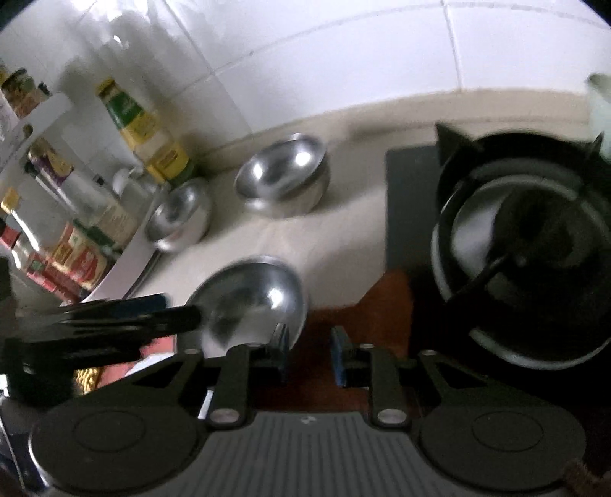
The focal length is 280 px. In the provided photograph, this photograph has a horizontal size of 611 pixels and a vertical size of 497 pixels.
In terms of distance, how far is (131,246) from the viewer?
35.0 cm

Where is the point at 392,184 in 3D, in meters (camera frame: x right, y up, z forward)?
(0.090, 0.084, 0.290)

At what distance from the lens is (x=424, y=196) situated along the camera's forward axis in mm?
264

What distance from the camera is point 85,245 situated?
1.009 ft

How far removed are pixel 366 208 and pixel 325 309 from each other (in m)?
0.12

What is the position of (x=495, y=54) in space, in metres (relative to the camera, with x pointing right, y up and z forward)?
(0.235, 0.264, 0.227)

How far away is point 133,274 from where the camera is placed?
0.36 meters

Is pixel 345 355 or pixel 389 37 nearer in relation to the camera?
pixel 345 355

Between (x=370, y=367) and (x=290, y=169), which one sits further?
(x=290, y=169)

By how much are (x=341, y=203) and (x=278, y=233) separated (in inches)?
3.11

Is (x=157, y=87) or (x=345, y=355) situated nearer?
(x=345, y=355)

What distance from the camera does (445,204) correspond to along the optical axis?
23.1 centimetres

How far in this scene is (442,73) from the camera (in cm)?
27.7

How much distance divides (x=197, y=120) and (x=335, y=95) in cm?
22.7

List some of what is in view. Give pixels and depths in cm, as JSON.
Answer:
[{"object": "pale beige countertop", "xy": [344, 245], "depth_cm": 27.5}]

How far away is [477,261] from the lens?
0.20m

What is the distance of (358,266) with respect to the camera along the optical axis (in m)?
0.26

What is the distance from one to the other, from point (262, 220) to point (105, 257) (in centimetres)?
24.6
